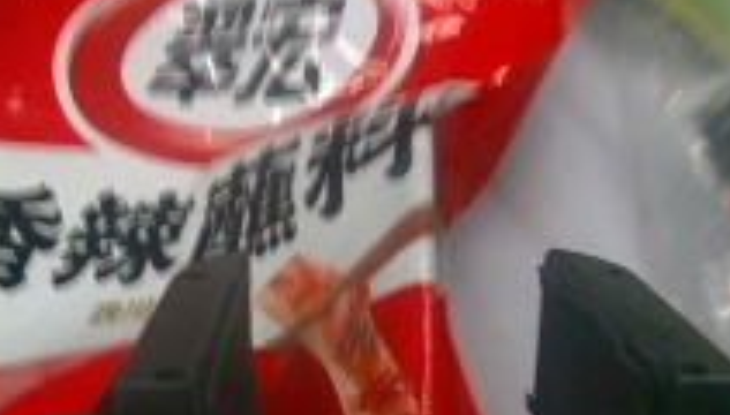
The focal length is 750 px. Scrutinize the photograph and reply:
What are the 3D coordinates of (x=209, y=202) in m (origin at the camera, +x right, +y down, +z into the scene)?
(-0.033, -0.001, 0.158)

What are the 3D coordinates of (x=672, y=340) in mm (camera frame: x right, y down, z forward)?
(31, 13, 76)

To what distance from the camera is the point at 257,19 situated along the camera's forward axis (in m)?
0.18

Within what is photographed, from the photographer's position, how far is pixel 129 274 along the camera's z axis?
14.9 centimetres

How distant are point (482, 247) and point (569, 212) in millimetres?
20

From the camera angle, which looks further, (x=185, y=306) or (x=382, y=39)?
(x=382, y=39)

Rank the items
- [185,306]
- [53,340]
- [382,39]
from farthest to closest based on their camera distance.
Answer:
[382,39] → [53,340] → [185,306]

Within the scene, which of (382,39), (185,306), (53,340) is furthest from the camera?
(382,39)

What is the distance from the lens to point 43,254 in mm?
153

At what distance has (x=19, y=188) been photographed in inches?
6.40

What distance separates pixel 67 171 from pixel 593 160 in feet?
0.37

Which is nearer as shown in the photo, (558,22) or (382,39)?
(558,22)

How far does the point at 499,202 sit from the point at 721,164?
0.04 meters

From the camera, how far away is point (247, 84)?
17.4 centimetres

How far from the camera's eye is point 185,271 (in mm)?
94

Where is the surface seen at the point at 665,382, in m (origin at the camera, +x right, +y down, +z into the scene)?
(0.028, 0.016, 0.071)

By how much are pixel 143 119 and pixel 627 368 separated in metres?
0.13

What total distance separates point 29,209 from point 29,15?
6.0 cm

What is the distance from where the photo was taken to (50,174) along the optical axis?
164mm

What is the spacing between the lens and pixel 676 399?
70 mm

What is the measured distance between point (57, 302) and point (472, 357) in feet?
0.27

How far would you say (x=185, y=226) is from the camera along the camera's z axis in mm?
155

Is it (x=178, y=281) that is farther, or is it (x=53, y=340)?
(x=53, y=340)
